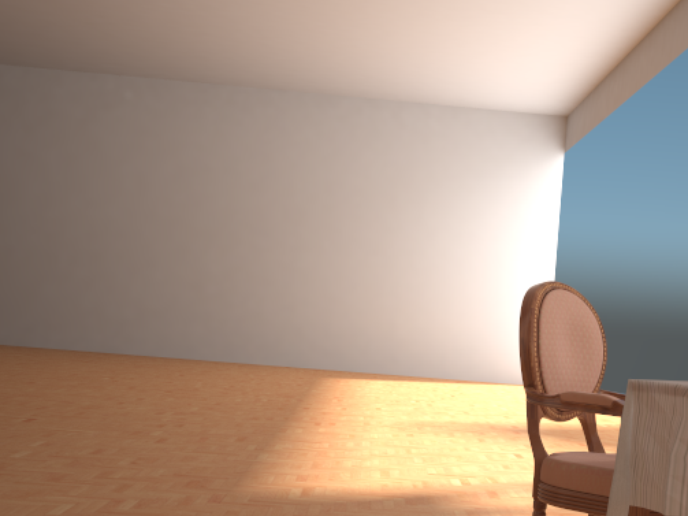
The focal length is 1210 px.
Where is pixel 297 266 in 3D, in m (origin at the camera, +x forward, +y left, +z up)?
(17.75, 0.67, -0.12)

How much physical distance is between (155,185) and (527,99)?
5.49 metres

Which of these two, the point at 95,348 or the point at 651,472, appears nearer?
the point at 651,472

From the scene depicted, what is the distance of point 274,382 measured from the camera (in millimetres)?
13470

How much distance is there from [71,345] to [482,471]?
1218 centimetres

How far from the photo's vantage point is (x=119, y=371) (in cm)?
1337

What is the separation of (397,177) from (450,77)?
239 centimetres

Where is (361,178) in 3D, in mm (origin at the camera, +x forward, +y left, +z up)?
(17805, -267, 1155)

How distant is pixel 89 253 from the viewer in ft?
58.5

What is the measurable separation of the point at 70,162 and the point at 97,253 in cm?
137

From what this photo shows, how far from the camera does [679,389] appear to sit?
9.21 feet

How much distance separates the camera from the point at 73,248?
58.5ft

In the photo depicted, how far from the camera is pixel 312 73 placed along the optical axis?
1642cm

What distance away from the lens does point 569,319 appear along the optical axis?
3538 mm

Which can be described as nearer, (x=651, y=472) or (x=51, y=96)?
(x=651, y=472)

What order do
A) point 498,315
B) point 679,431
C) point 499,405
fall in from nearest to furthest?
point 679,431 < point 499,405 < point 498,315

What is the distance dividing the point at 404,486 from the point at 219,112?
41.9 ft

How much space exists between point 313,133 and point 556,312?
47.7 ft

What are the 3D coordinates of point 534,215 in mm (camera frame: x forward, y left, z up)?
(17723, -2798, 626)

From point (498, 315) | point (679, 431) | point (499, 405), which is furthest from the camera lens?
point (498, 315)

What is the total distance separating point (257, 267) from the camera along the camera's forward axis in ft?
58.3

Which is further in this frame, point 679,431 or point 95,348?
point 95,348

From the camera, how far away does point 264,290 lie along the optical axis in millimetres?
17754
